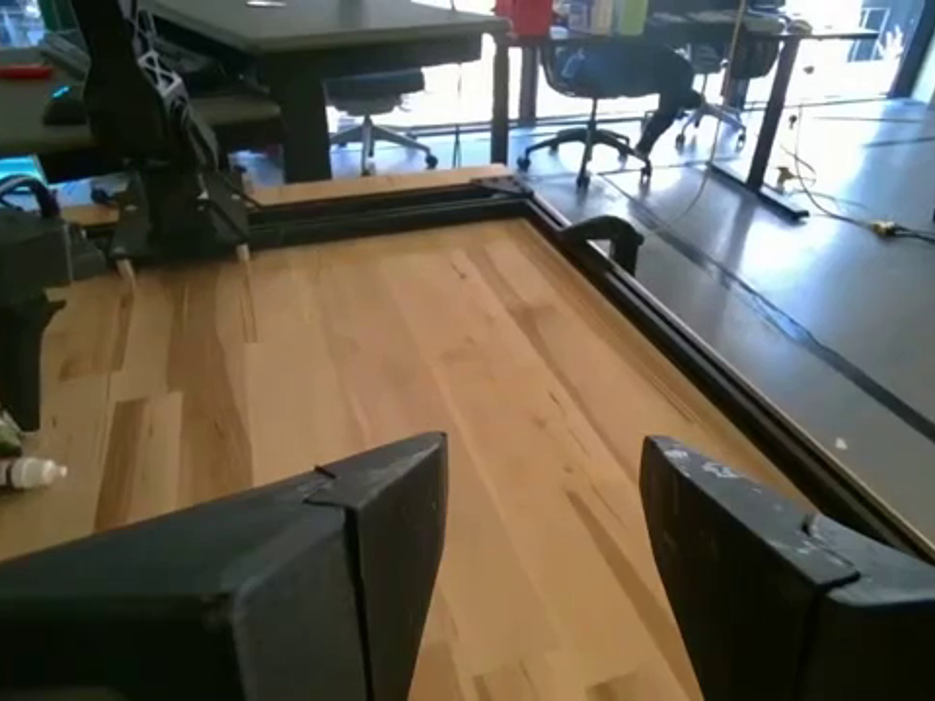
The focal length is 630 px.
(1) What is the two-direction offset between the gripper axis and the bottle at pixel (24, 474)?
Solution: Left by 288mm; down by 142mm
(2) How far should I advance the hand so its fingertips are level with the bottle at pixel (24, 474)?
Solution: 223mm
